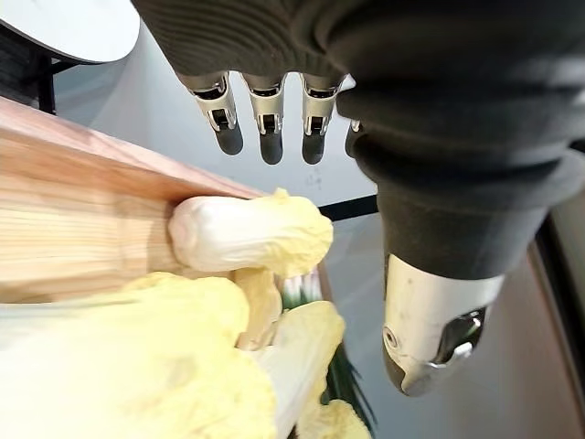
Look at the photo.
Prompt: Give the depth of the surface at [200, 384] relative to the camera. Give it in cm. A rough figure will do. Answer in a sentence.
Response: Seen from the camera, the surface at [200, 384] lies at a depth of 11cm.

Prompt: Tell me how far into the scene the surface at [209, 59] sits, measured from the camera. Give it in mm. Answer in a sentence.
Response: The z-distance from the camera to the surface at [209, 59] is 83mm.

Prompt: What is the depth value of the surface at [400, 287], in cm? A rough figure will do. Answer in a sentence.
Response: The distance from the camera to the surface at [400, 287] is 8cm.

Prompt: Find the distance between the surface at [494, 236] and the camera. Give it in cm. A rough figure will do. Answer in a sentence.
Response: The camera is separated from the surface at [494, 236] by 6cm.

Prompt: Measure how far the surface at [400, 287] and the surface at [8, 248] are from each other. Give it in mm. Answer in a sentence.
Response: From the surface at [400, 287] to the surface at [8, 248] it is 151mm.

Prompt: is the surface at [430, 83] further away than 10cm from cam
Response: No

